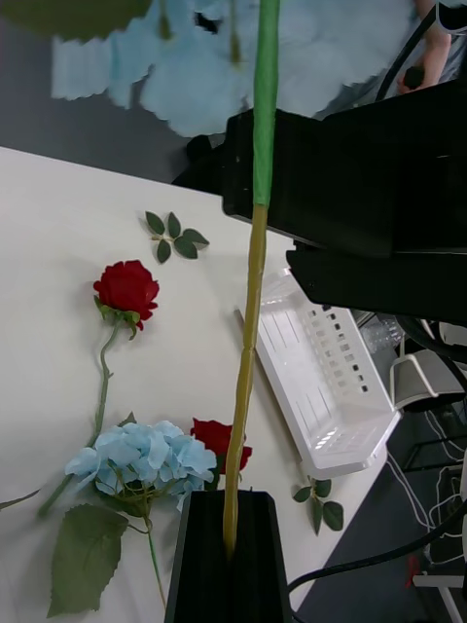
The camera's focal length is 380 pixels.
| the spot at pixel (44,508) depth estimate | 36.1 cm. |
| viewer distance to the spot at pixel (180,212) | 71.8 cm. |
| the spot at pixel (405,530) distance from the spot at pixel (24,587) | 283.8 cm. |
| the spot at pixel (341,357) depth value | 86.7 cm. |
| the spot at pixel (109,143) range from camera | 181.4 cm. |
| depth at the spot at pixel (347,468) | 63.4 cm. |
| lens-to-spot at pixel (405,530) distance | 251.5 cm. |
